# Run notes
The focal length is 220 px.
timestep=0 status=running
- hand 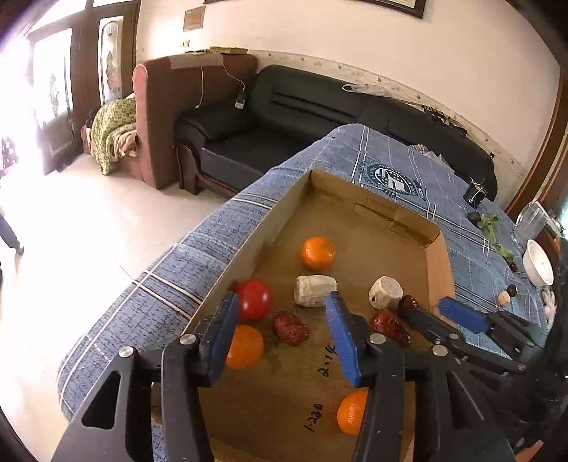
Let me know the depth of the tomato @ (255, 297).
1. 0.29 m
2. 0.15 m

2

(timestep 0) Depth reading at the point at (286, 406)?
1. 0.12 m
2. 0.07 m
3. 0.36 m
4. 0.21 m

1

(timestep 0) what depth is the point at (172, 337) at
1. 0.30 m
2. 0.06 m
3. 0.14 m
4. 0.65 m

3

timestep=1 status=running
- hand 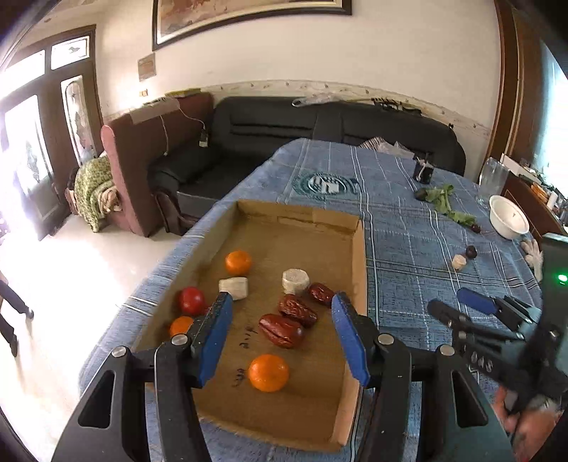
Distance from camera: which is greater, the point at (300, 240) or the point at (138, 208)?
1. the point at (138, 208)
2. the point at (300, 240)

1

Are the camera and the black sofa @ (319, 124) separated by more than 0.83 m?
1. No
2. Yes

2

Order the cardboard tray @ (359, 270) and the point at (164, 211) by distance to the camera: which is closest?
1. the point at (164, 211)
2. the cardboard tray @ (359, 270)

2

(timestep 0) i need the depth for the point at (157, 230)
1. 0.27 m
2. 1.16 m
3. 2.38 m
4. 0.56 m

2

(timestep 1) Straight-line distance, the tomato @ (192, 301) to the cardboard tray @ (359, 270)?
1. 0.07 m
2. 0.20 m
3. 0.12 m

2

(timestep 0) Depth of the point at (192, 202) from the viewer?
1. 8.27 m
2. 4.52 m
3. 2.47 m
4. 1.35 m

4

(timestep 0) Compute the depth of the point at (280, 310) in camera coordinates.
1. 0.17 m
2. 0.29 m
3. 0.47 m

1

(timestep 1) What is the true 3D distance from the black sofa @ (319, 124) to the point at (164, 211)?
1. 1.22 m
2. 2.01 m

1

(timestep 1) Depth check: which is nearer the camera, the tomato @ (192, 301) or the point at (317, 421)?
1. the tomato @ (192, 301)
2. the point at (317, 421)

2

